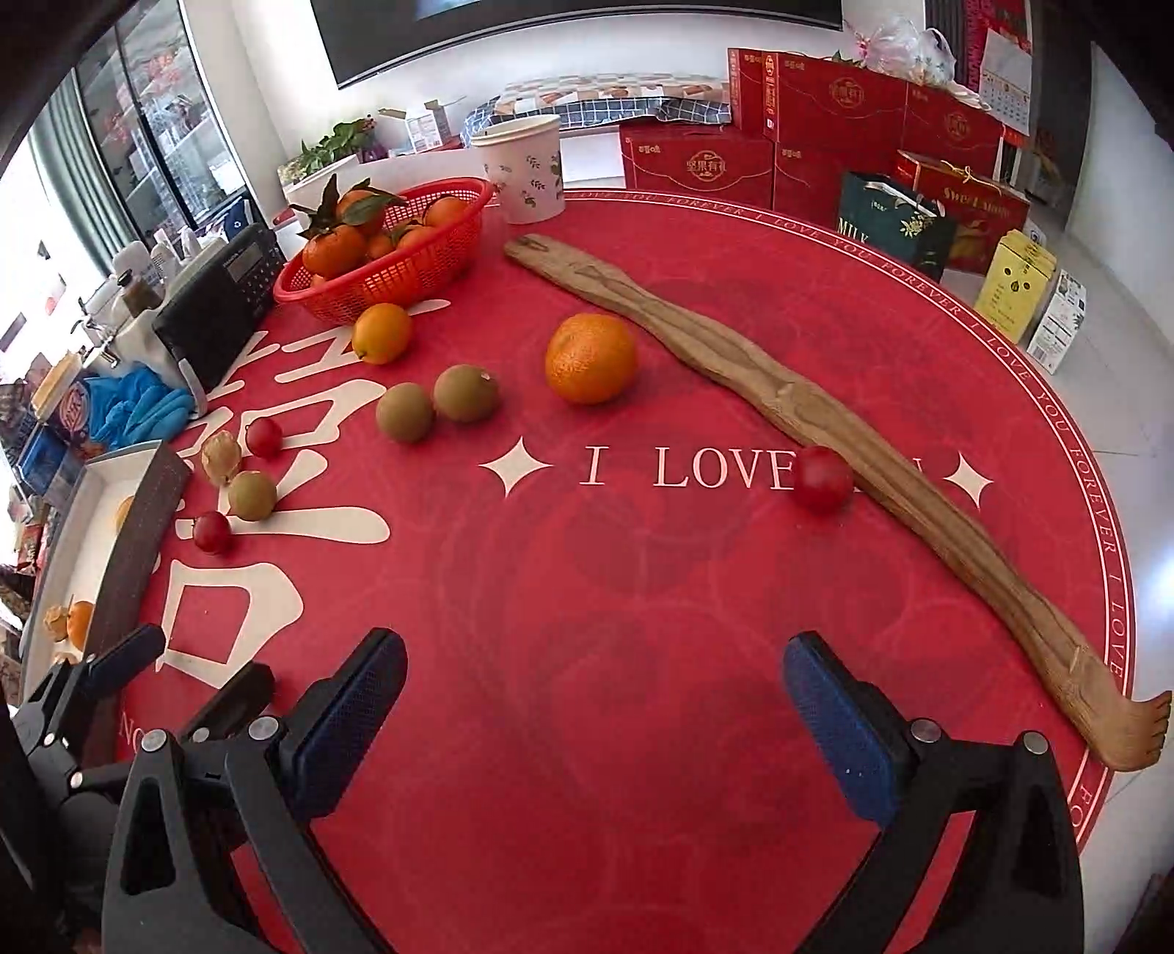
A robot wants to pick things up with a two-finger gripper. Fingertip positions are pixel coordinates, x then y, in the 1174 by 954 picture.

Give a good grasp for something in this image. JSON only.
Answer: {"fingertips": [[519, 375], [678, 385]]}

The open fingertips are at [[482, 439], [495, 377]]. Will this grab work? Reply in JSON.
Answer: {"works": true}

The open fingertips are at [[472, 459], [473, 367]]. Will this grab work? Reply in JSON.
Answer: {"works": true}

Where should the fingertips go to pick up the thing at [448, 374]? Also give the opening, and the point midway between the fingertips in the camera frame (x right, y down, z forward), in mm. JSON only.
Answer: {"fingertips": [[462, 466], [497, 360]], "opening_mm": 62, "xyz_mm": [-47, -40, 186]}

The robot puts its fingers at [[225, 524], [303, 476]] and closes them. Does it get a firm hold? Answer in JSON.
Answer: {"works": false, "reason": "blocked"}

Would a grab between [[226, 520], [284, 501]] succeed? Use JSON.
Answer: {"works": false, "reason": "blocked"}

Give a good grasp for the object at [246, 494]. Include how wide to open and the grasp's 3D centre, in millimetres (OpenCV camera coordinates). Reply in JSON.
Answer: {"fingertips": [[255, 564], [267, 459]], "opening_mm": 66, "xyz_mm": [-162, 3, 178]}

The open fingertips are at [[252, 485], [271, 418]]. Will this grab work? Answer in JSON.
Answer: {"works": true}

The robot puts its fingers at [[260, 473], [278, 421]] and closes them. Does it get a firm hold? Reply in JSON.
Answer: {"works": true}

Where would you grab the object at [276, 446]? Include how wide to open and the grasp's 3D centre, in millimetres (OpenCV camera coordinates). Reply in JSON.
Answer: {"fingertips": [[255, 483], [278, 415]], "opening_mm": 50, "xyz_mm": [-180, -31, 204]}

